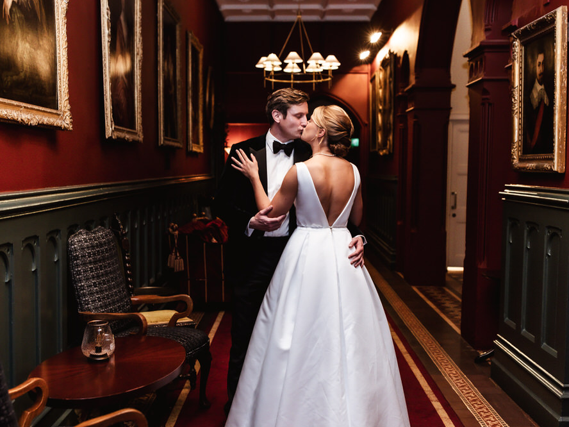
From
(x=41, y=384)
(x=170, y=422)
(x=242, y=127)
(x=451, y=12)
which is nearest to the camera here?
(x=41, y=384)

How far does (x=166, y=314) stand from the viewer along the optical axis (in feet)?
12.9

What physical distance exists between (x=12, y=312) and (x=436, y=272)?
20.1 ft

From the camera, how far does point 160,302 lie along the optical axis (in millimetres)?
3677

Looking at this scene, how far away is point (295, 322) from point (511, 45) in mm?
2702

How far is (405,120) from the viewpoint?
842 cm

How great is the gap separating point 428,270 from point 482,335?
291cm

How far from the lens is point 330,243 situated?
304 centimetres

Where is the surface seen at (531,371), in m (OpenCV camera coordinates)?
(1.52, 0.97, 3.70)

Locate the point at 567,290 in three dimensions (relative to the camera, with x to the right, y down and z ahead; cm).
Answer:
(156, 42, 333)

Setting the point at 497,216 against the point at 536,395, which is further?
the point at 497,216

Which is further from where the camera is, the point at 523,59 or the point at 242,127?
the point at 242,127

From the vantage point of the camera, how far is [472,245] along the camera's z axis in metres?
5.03

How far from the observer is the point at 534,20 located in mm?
3737

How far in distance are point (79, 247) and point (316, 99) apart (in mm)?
9979

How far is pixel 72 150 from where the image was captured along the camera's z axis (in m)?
3.47

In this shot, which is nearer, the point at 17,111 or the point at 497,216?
the point at 17,111

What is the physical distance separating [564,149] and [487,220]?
4.90 feet

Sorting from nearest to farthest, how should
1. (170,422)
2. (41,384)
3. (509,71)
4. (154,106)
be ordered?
(41,384) < (170,422) < (509,71) < (154,106)

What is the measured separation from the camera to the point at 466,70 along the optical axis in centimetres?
891

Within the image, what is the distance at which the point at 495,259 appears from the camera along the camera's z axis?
192 inches

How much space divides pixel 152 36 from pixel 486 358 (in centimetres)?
405

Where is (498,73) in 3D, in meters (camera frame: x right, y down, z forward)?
(1.67, -1.09, 4.71)
